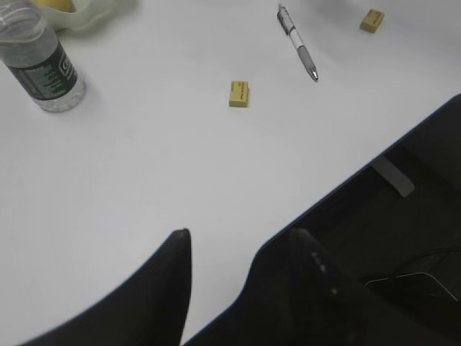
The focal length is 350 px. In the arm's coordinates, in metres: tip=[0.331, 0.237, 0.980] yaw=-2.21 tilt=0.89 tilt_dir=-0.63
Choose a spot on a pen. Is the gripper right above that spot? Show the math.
Pen: at (298, 43)
Where the gripper would land: (237, 323)
Error right in the picture: about 0.081 m
Error up in the picture: about 0.340 m
Picture right, in the arm's axes = (cos(yaw), sin(yaw)) = (cos(-2.21), sin(-2.21)) = (-0.597, -0.803)
Picture up, in the arm's axes = (-sin(yaw), cos(yaw)) = (0.803, -0.597)
Move = error right * picture right + error up * picture up = 0.081 * (-0.597, -0.803) + 0.340 * (0.803, -0.597) = (0.225, -0.268) m
Goal = tip + move = (0.331, 0.237) + (0.225, -0.268) = (0.556, -0.031) m
Distance to move = sqrt(0.225^2 + (-0.268)^2) = 0.350 m
Lined up (within 0.02 m)? 0.350 >= 0.02, so no
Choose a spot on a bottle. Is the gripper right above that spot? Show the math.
Bottle: at (40, 65)
Where the gripper would land: (237, 323)
Error right in the picture: about -0.200 m
Error up in the picture: about 0.230 m
Picture right, in the arm's axes = (cos(yaw), sin(yaw)) = (cos(-2.21), sin(-2.21)) = (-0.597, -0.803)
Picture up, in the arm's axes = (-sin(yaw), cos(yaw)) = (0.803, -0.597)
Move = error right * picture right + error up * picture up = -0.200 * (-0.597, -0.803) + 0.230 * (0.803, -0.597) = (0.304, 0.023) m
Goal = tip + move = (0.331, 0.237) + (0.304, 0.023) = (0.635, 0.260) m
Distance to move = sqrt(0.304^2 + 0.023^2) = 0.305 m
Lined up (within 0.02 m)? 0.305 >= 0.02, so no
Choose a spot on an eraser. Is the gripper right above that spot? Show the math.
Eraser: at (240, 94)
Where the gripper would land: (237, 323)
Error right in the picture: about 0.003 m
Error up in the picture: about 0.244 m
Picture right, in the arm's axes = (cos(yaw), sin(yaw)) = (cos(-2.21), sin(-2.21)) = (-0.597, -0.803)
Picture up, in the arm's axes = (-sin(yaw), cos(yaw)) = (0.803, -0.597)
Move = error right * picture right + error up * picture up = 0.003 * (-0.597, -0.803) + 0.244 * (0.803, -0.597) = (0.194, -0.148) m
Goal = tip + move = (0.331, 0.237) + (0.194, -0.148) = (0.525, 0.089) m
Distance to move = sqrt(0.194^2 + (-0.148)^2) = 0.244 m
Lined up (within 0.02 m)? 0.244 >= 0.02, so no
